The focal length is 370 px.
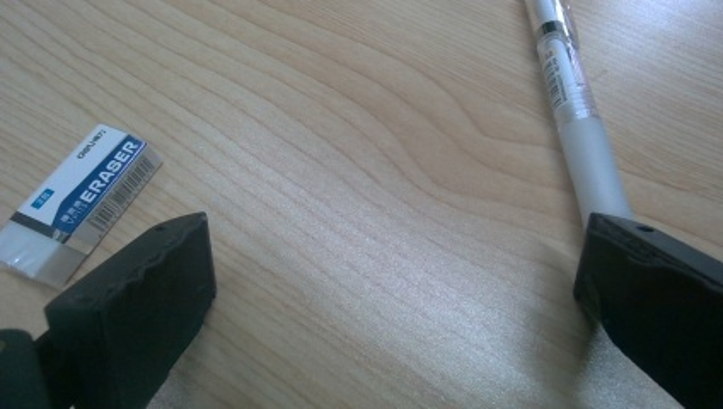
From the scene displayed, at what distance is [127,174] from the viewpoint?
103mm

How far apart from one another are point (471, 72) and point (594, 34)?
53mm

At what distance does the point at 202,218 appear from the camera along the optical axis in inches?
3.09

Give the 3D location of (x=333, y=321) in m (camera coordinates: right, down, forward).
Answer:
(-0.007, 0.030, 0.093)

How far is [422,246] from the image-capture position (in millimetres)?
102

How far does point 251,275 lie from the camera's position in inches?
3.88

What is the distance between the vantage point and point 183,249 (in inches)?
2.79

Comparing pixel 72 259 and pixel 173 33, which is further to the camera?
pixel 173 33

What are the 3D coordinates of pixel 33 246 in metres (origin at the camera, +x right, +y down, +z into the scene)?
(-0.081, 0.011, 0.091)

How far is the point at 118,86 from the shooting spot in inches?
5.09

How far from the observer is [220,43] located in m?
0.14

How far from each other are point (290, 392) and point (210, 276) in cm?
3.3

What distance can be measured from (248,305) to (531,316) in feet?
0.24

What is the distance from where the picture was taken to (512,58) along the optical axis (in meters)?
0.13

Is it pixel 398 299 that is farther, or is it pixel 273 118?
pixel 273 118

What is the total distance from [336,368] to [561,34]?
12.7cm

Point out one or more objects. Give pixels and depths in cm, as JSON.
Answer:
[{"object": "pen", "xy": [573, 111], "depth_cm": 11.1}, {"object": "eraser", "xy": [80, 200], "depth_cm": 9.7}]

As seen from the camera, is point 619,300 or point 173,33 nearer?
point 619,300
